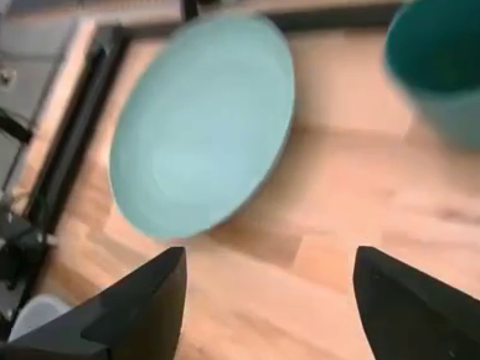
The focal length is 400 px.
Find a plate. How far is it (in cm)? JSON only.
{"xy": [202, 127], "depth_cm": 46.2}
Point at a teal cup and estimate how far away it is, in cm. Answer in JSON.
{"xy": [470, 32], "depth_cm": 24.7}
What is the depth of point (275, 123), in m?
0.38
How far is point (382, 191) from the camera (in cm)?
31.2
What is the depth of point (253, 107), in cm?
41.7
